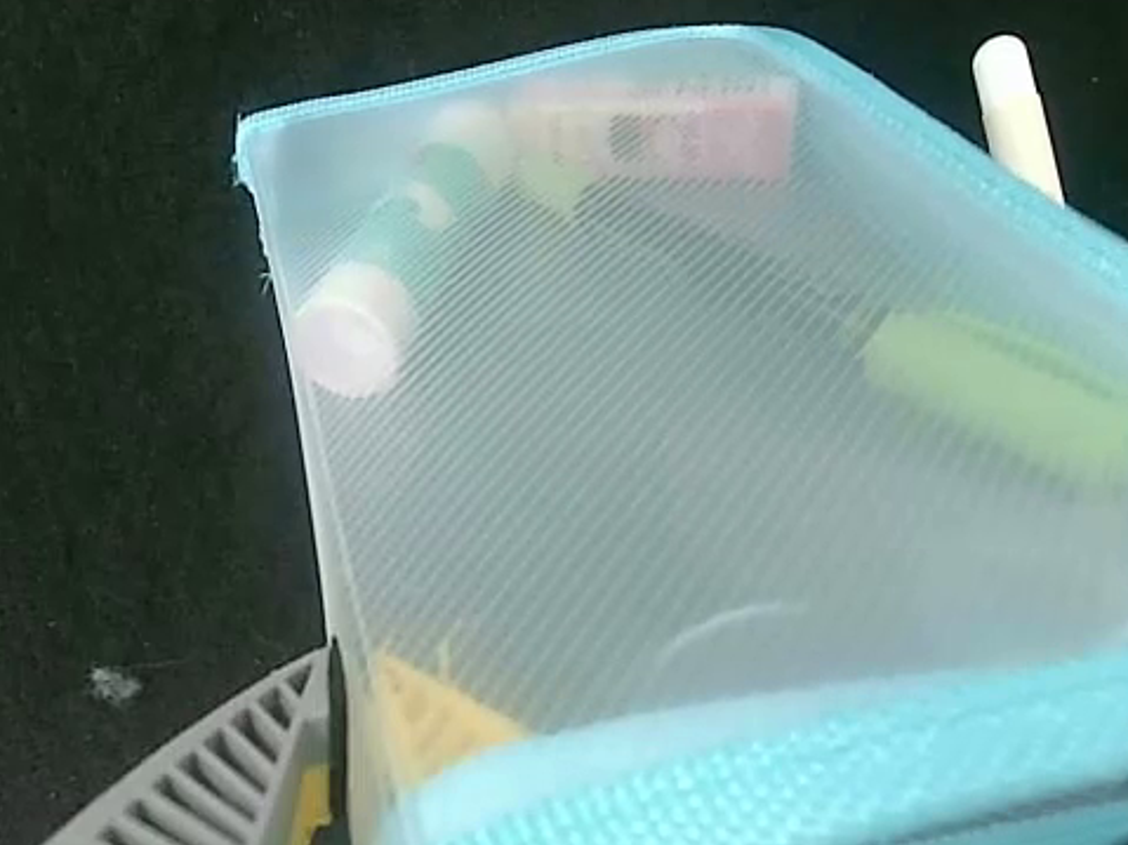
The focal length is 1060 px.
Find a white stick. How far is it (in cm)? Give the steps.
Location: (1013, 97)
Edges: (984, 131), (1043, 116)
Span in pixels = sqrt((1043 - 984)**2 + (131 - 116)**2) = 61 px
Real span ~ 1.7 cm
Depth = focal length * real span / span in pixels = 1060 * 1.7 / 61 = 29.5 cm
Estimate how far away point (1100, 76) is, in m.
0.315
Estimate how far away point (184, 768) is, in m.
0.111
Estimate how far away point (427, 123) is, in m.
0.307
